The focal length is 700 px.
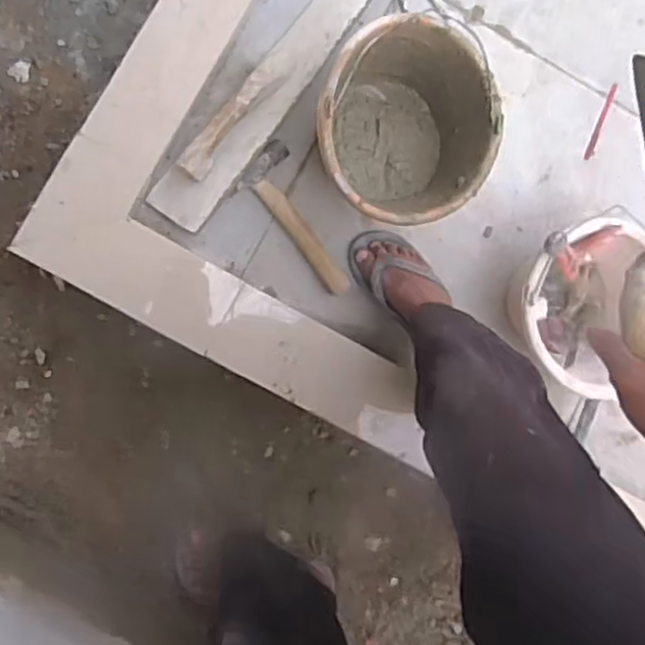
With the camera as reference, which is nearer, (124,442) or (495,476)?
(495,476)

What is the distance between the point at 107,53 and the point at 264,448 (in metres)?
0.703

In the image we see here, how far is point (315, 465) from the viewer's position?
1.207 m

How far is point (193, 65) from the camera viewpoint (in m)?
0.970

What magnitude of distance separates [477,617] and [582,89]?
910 mm

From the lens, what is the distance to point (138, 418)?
3.717 feet

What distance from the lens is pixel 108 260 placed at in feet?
3.187

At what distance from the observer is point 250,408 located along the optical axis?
46.30 inches

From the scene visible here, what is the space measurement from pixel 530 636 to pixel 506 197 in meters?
0.761

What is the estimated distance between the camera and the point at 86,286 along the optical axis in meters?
0.967

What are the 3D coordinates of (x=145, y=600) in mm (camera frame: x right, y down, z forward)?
(-275, 407, 1119)

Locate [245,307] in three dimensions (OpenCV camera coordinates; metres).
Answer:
(-0.117, -0.028, 1.015)

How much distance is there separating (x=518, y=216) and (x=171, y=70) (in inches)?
24.33

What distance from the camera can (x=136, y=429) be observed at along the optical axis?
113.2 cm

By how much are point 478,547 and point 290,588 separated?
395 millimetres

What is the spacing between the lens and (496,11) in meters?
1.166

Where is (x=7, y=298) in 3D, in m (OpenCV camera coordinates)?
(-0.511, -0.043, 1.093)

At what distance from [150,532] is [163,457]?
111mm

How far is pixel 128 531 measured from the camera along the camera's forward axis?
3.676 feet
